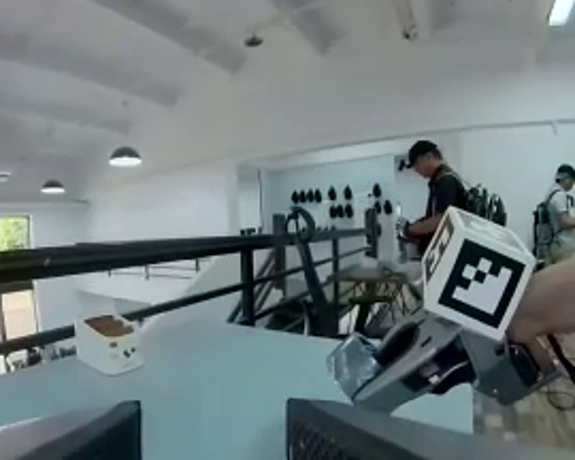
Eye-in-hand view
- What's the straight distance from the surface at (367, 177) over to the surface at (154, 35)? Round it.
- The distance is about 4.3 metres.
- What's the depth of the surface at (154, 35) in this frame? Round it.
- The surface at (154, 35) sits about 4.0 metres away.
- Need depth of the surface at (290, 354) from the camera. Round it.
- Close to 0.7 metres.
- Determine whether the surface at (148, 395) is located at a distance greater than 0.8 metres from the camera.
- No.
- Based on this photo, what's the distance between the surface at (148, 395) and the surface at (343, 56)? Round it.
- ~5.3 metres
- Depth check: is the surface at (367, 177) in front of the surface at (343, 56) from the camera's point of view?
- No.
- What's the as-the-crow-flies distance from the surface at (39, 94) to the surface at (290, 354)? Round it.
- Close to 6.2 metres.
